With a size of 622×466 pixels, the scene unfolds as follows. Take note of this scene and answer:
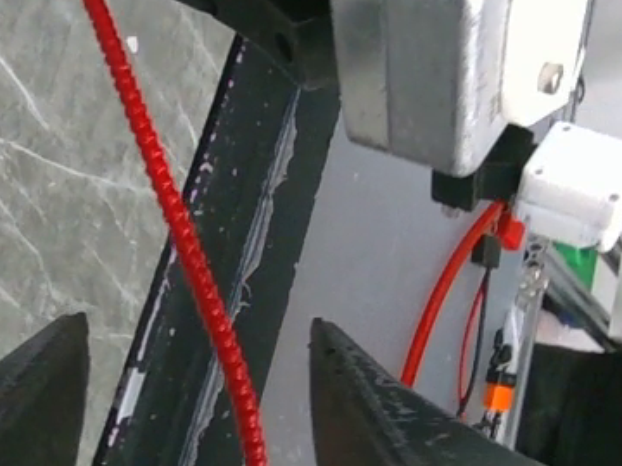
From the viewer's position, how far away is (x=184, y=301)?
477 mm

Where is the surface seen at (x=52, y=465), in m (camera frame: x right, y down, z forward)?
(-0.040, 0.036, 0.110)

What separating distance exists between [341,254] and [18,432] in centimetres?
52.1

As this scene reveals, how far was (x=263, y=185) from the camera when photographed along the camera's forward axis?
534mm

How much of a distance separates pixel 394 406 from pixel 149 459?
0.395 metres

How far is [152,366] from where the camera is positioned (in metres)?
0.459

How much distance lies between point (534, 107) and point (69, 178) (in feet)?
1.075

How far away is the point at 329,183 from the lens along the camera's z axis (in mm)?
595

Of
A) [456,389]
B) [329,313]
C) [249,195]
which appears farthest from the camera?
[456,389]

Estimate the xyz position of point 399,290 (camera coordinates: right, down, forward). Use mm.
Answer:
(78, 52, 683)

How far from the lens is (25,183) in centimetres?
38.6

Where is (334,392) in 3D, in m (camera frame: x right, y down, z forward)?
(0.003, 0.022, 0.105)

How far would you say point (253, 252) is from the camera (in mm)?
524

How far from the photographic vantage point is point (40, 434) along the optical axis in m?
0.102

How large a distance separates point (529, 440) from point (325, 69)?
0.904m

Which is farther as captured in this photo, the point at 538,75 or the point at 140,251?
the point at 140,251

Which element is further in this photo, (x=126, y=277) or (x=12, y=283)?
(x=126, y=277)

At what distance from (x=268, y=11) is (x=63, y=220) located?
10.51 inches

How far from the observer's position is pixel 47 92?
1.300 ft

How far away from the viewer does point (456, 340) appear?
2.519 ft

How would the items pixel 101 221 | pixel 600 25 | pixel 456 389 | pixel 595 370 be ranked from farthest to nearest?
1. pixel 600 25
2. pixel 595 370
3. pixel 456 389
4. pixel 101 221

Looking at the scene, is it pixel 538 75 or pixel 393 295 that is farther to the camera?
pixel 393 295
